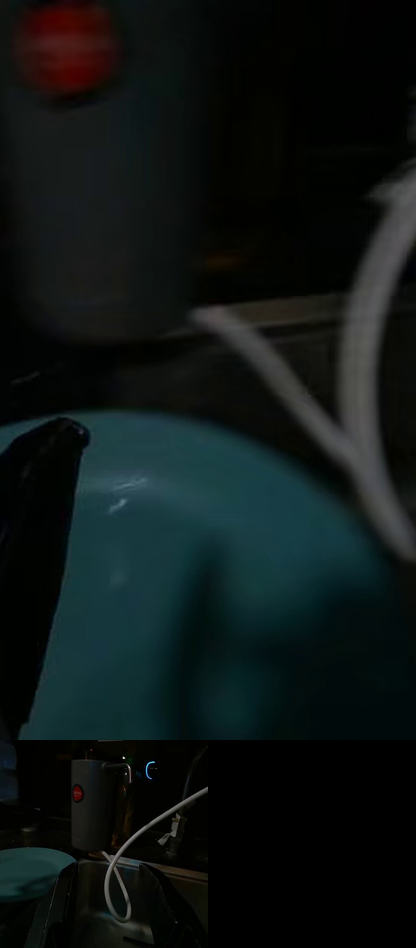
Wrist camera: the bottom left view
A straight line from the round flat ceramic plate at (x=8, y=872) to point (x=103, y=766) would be 31.6 cm long.
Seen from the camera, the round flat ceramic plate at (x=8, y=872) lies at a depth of 34.1 cm.
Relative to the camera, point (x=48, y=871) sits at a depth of 36.2 cm.
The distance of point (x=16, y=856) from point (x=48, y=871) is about 9.7 cm.
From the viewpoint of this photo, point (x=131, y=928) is 49.0 cm away.
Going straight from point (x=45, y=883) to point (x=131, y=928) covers 29.9 cm.
